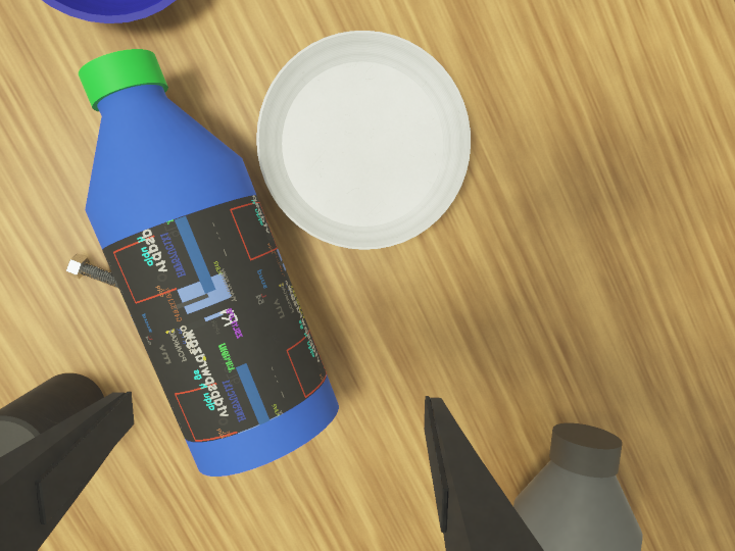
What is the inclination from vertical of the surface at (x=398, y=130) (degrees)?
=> 90 degrees
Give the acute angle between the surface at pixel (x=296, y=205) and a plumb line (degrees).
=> 38 degrees
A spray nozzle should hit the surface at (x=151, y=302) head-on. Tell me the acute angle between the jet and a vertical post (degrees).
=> 28 degrees
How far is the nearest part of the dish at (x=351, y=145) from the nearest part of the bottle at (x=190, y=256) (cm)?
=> 0.7 centimetres
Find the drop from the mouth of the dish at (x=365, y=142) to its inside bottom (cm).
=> 1.2 centimetres
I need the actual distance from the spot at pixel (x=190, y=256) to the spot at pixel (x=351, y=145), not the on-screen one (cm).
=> 9.7 centimetres
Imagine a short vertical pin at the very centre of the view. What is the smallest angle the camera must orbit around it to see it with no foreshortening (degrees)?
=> 82 degrees
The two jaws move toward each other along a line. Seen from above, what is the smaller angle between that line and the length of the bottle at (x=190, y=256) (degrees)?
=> 69 degrees
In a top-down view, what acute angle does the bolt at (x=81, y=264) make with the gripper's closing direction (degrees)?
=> 22 degrees
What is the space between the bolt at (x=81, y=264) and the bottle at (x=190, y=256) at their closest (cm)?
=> 1.3 centimetres
